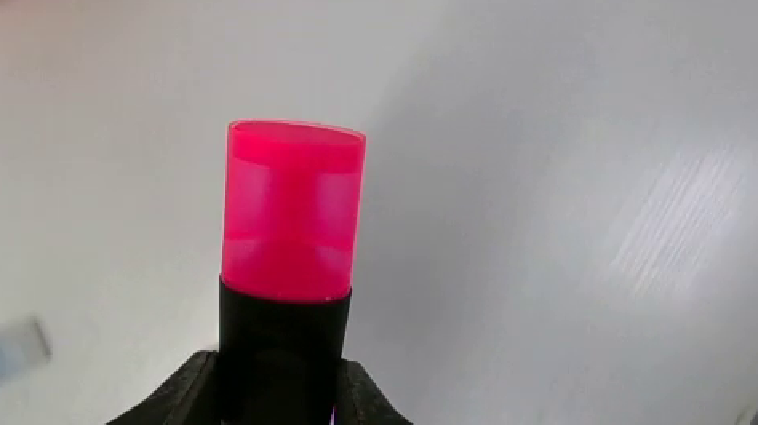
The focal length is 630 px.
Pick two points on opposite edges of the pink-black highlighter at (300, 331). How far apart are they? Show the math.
Actual span ≈ 2.6 cm
Edges: (220, 324), (344, 336)
Apparent span = √((344 − 220)² + (336 − 324)²) = 125 px
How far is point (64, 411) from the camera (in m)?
0.30
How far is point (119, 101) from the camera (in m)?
0.30
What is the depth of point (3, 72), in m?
0.30
